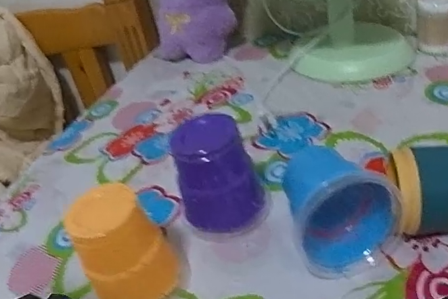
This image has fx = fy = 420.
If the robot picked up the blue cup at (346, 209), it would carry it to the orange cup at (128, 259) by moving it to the left in the frame.
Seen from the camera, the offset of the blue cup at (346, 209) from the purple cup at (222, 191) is 9.1 cm right, 1.4 cm down and 0.0 cm back.
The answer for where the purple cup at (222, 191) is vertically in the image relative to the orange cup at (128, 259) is up.
